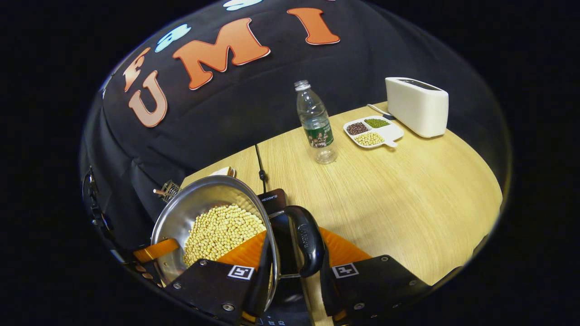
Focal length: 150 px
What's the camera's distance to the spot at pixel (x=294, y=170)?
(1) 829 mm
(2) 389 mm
(2) 389 mm
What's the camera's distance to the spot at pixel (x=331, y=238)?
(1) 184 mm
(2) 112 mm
(2) 112 mm
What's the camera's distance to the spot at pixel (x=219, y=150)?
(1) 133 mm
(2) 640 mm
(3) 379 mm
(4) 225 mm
(2) 640 mm
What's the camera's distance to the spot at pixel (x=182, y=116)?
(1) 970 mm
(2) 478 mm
(2) 478 mm
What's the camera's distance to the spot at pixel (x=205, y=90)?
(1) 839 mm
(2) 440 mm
(2) 440 mm
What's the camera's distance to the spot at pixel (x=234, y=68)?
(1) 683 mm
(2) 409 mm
(2) 409 mm
